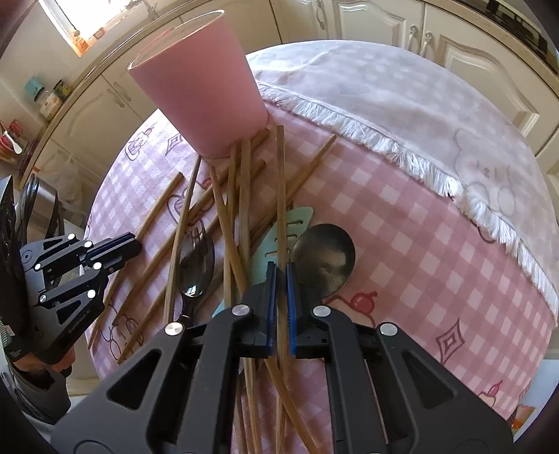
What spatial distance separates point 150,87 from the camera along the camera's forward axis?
0.347 feet

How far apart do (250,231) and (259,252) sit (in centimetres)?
1.6

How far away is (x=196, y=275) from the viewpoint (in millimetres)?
133

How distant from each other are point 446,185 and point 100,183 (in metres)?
1.457

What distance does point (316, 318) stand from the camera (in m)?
0.072

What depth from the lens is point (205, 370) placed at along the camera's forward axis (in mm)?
46

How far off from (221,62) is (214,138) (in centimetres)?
6.3

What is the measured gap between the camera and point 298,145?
6.51 inches

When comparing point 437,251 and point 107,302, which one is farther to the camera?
point 107,302

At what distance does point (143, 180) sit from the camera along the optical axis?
197mm

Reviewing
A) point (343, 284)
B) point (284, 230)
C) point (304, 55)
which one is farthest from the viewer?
point (304, 55)

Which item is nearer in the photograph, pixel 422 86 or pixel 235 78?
pixel 235 78

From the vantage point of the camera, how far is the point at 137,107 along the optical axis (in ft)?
2.592

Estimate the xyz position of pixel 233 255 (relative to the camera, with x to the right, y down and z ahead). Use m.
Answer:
(-0.029, 0.024, 0.127)

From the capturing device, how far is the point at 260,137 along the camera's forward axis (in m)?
0.175

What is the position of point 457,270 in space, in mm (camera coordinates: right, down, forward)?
(116, 37, 104)

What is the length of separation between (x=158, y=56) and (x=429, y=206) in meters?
0.196
